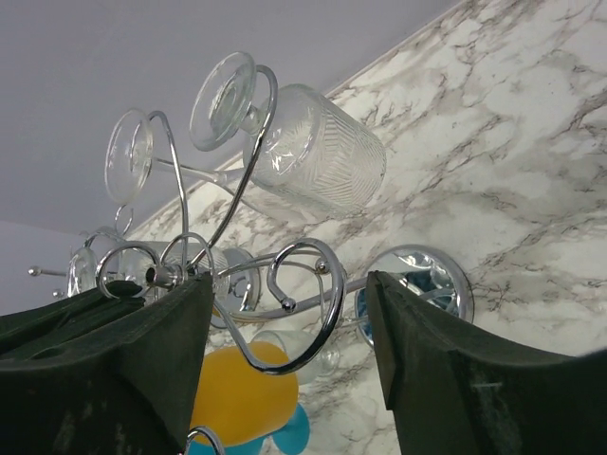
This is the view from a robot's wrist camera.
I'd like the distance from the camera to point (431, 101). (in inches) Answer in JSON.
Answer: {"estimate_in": 19.9}
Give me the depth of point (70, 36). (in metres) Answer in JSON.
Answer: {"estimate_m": 0.487}
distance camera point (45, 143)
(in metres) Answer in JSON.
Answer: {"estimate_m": 0.663}
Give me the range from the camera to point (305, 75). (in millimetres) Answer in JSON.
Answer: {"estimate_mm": 606}
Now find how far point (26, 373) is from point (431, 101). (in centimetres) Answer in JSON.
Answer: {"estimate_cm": 53.7}
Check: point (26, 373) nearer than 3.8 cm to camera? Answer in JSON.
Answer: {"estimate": false}
